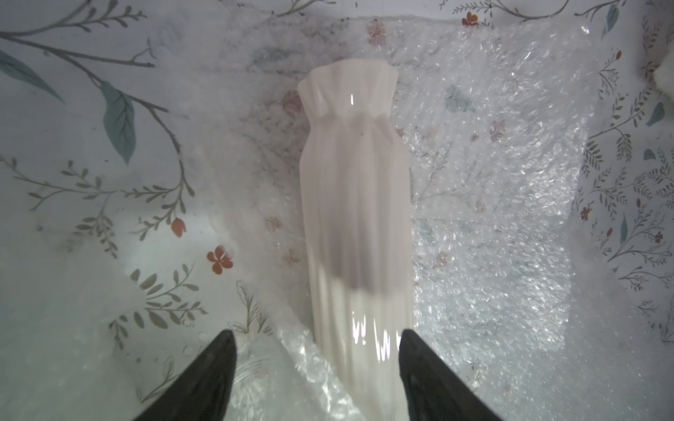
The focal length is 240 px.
Looking through the camera, pixel (x=232, y=338) is about 9 centimeters away.
Pixel (x=540, y=179) has a depth from the camera of 20 centimeters.
In this image, the depth of pixel (x=577, y=141) is roughly 20 centimeters.
The nearer to the camera, of pixel (x=567, y=219) and pixel (x=539, y=67), is pixel (x=539, y=67).
